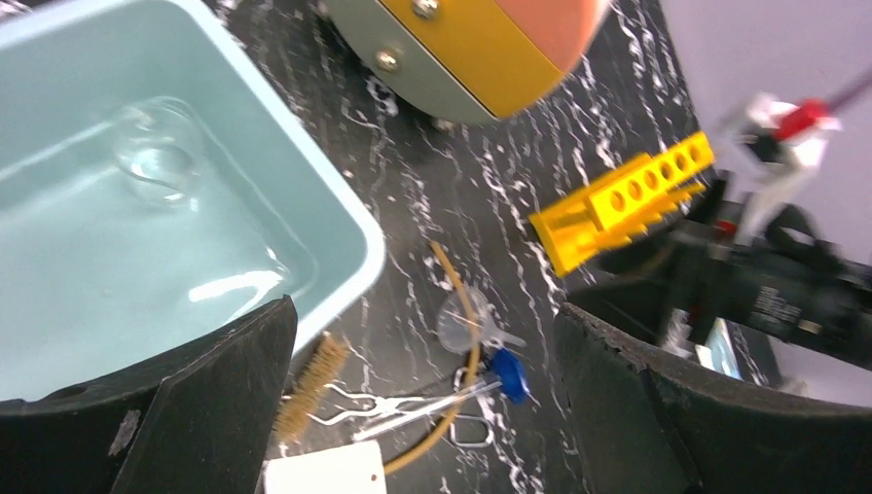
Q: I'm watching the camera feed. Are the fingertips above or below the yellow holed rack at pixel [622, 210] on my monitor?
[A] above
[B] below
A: [B] below
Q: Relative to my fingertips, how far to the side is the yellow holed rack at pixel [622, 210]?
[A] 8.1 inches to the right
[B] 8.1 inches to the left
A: [A] 8.1 inches to the right
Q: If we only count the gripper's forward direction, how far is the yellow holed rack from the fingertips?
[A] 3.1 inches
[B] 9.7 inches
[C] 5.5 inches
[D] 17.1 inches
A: [B] 9.7 inches
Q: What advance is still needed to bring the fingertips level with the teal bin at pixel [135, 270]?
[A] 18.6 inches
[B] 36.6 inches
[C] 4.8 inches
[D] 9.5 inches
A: [C] 4.8 inches
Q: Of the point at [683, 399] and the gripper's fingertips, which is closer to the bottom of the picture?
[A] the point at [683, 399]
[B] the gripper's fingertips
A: [A] the point at [683, 399]
